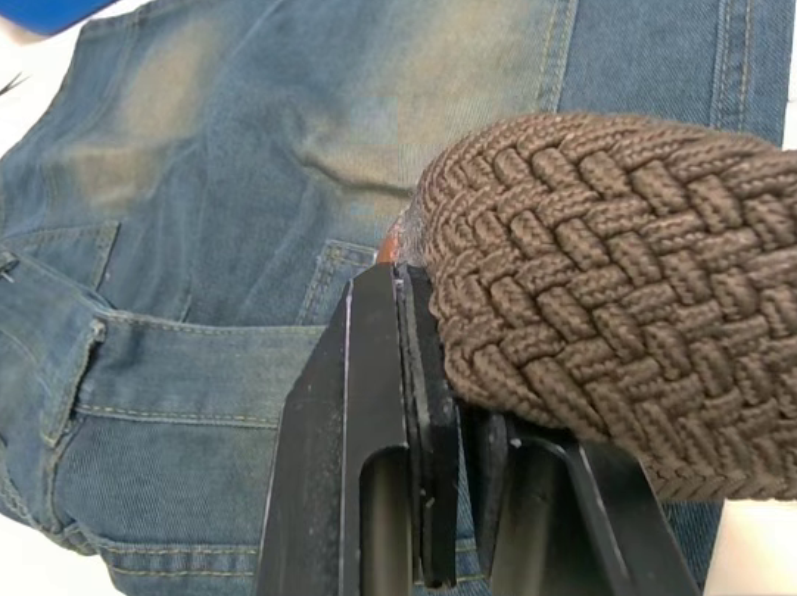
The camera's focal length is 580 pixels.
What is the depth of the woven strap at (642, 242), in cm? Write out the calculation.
Physical span ≈ 3.8 cm
Edge pixels: (639, 458), (645, 120)
Span in the image = √((645 − 639)² + (458 − 120)²) = 338 px
Depth = focal length × physical span / span in the image = 580 × 3.8 / 338 = 6.5 cm
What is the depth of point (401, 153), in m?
0.289
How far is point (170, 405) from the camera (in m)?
0.270
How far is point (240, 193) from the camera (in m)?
0.325
